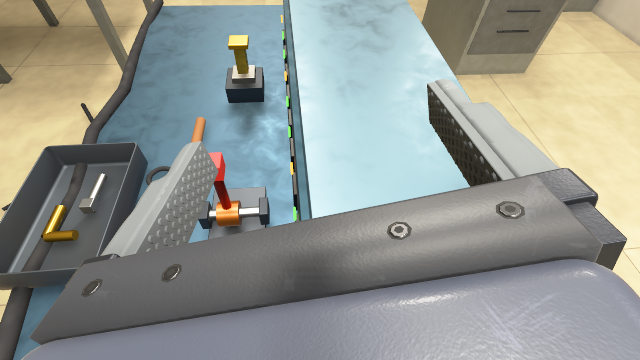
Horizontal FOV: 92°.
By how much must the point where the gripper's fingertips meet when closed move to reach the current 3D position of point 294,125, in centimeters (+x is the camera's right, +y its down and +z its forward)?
(-3.7, -6.3, 34.4)

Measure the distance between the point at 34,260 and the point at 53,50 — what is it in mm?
2811

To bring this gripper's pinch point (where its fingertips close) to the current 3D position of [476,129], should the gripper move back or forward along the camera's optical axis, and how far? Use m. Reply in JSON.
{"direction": "back", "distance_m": 0.052}

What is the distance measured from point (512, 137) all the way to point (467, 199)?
45mm

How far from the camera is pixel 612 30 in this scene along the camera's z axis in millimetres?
3060

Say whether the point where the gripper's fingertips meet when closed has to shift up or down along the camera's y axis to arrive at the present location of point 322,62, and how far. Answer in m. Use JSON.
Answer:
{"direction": "up", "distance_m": 0.187}

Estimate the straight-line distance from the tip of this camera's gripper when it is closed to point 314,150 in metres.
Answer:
0.271

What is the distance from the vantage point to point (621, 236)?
0.062 meters

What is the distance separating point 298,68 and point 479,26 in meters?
2.169

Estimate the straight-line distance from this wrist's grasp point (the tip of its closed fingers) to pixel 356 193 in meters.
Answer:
0.237

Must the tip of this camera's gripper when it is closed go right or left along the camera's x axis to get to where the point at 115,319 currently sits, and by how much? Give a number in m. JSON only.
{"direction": "left", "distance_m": 0.038}

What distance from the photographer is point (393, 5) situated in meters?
0.717

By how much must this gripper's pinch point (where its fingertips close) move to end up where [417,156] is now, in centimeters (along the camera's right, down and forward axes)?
(13.7, -0.8, 27.1)

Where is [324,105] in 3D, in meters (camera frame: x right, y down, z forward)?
(0.007, -0.116, 0.485)

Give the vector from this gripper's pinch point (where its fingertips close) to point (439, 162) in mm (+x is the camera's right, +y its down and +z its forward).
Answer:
(165, 1, 266)

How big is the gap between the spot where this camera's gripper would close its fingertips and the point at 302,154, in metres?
0.307

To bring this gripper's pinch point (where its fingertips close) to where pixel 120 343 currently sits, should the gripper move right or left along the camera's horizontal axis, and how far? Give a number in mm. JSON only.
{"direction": "left", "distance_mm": 34}

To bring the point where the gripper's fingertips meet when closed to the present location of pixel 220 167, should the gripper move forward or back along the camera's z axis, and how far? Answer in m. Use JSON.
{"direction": "forward", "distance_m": 0.275}

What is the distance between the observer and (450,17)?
2.469 meters

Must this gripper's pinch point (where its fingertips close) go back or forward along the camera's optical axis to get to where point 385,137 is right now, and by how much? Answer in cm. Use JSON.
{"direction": "forward", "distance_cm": 29.2}
